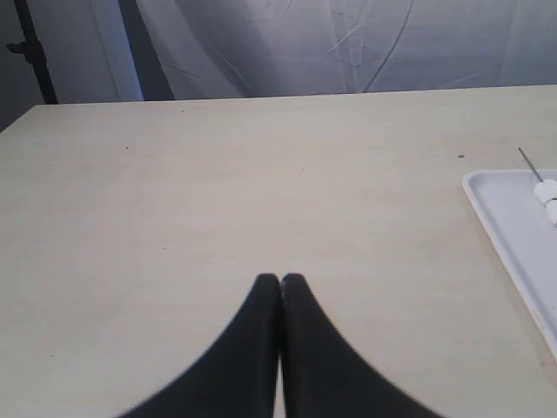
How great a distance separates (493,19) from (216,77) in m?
0.456

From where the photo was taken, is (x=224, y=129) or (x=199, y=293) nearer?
(x=199, y=293)

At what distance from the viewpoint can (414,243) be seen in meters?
0.375

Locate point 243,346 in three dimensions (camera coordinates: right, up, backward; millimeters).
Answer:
(-6, -29, -80)

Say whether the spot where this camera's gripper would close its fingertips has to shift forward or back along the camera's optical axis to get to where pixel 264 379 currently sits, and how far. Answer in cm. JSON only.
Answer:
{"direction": "back", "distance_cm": 5.0}

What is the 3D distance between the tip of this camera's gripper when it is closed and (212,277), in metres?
0.239

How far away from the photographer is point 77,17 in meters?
0.762

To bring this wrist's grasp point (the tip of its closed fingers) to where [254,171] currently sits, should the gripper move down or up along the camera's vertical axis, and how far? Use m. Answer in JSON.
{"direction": "up", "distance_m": 0.052}

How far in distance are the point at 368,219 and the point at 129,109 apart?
0.415m

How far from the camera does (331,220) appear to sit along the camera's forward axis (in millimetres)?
405

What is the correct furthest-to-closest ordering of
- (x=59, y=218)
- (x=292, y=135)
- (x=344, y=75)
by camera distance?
(x=344, y=75)
(x=292, y=135)
(x=59, y=218)

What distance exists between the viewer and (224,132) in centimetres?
56.6

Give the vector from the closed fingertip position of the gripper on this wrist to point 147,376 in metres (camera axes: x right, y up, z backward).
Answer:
(-0.086, -0.090, -0.161)

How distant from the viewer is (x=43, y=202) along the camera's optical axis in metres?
0.447

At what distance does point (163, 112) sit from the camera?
627 mm

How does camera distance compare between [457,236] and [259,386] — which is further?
[457,236]

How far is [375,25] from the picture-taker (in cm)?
67.9

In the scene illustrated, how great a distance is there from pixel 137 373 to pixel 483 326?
23.7 centimetres

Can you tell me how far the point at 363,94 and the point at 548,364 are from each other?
1.515 ft

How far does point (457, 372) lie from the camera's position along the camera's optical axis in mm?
274

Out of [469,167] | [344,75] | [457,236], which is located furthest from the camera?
[344,75]

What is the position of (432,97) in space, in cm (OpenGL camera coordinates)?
(22.8, 13.4, -63.3)

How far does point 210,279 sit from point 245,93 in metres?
0.490

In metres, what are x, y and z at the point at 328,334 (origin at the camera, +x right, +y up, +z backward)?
(0.010, -0.029, -0.085)

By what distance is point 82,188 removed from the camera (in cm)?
46.6

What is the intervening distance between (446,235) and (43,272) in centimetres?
34.8

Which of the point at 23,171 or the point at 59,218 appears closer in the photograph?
the point at 59,218
